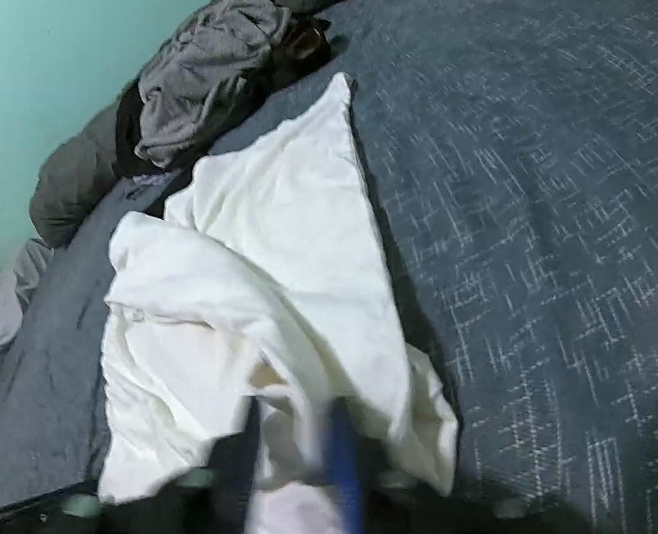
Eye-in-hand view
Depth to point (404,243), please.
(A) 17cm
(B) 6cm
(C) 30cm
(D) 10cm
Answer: (A) 17cm
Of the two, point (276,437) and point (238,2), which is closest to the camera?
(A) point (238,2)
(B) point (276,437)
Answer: (B) point (276,437)
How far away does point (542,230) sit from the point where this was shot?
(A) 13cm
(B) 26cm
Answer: (A) 13cm
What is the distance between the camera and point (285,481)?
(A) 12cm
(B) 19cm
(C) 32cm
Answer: (A) 12cm
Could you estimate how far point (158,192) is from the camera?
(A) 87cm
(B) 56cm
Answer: (B) 56cm
